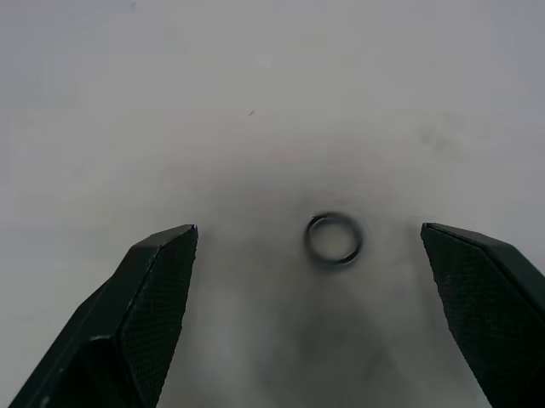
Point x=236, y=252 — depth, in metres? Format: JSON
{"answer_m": 0.106}

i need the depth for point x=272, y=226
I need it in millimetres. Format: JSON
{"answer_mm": 109}

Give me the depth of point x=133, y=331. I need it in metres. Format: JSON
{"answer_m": 0.060}

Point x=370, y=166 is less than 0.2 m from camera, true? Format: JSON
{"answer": true}

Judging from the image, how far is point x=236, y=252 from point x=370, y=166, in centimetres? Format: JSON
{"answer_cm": 5.4}

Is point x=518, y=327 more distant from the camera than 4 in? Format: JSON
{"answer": false}

